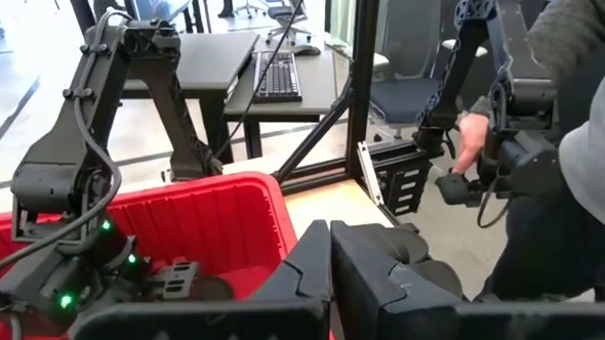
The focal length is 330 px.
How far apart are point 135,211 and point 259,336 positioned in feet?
1.63

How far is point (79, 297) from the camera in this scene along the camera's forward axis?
31.3 centimetres

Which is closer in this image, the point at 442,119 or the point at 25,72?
the point at 442,119

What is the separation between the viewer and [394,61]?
2.16 m

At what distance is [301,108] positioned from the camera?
1.02 m

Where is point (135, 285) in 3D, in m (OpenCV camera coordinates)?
(-0.201, 0.139, 0.393)

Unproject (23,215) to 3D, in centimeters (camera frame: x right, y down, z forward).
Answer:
(-27.4, 4.5, 31.7)

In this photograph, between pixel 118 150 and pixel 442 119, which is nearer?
pixel 442 119

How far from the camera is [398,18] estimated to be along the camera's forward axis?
2.02 metres

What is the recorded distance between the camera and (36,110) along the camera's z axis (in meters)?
3.12

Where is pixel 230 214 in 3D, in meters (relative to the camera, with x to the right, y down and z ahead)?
(-0.115, 0.071, 0.525)

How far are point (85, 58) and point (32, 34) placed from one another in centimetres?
625.8

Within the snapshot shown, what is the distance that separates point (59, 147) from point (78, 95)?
0.209 feet

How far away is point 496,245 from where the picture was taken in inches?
69.48

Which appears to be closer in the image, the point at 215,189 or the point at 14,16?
the point at 215,189

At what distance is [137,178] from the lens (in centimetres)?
228.1

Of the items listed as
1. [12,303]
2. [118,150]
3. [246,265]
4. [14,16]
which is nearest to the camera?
[12,303]

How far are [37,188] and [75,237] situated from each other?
56 millimetres

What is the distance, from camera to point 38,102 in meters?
3.24

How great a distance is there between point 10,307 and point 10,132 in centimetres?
336.6

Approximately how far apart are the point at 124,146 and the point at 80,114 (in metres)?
2.58

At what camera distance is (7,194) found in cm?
213.0

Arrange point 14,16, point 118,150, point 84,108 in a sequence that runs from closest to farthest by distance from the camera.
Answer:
1. point 84,108
2. point 118,150
3. point 14,16
